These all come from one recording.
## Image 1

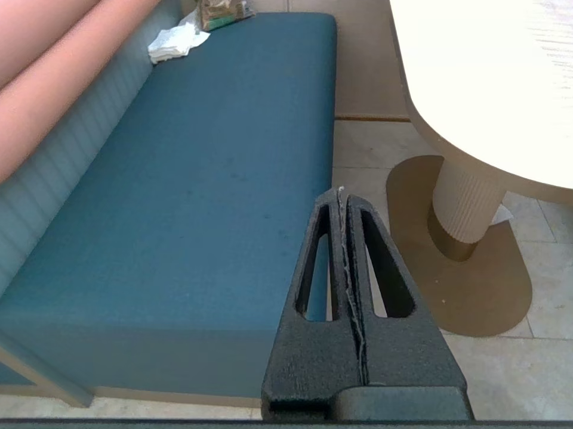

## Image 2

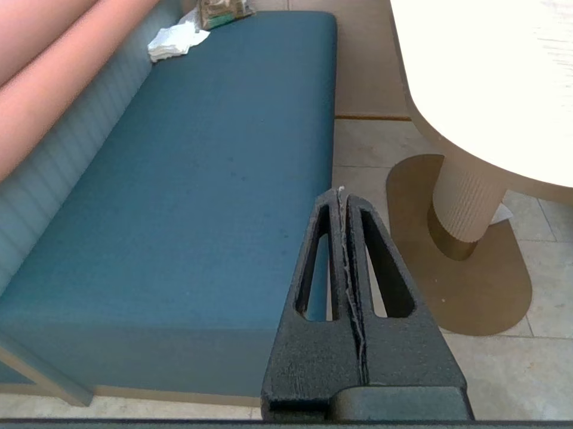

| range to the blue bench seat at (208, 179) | 0.775 m |
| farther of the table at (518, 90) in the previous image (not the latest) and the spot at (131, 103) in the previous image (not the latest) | the spot at (131, 103) in the previous image (not the latest) |
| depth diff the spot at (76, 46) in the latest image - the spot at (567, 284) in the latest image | -0.431 m |
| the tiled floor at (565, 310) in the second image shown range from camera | 1.089 m |
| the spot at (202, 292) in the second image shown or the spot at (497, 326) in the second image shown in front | the spot at (202, 292) in the second image shown |
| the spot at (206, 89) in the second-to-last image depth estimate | 1.016 m |
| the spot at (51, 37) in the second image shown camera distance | 0.655 m |
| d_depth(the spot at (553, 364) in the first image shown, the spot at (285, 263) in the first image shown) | 0.354 m |
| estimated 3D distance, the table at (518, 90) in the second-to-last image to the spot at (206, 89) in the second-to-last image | 0.767 m |
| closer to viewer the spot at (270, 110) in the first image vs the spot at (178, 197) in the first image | the spot at (178, 197) in the first image |
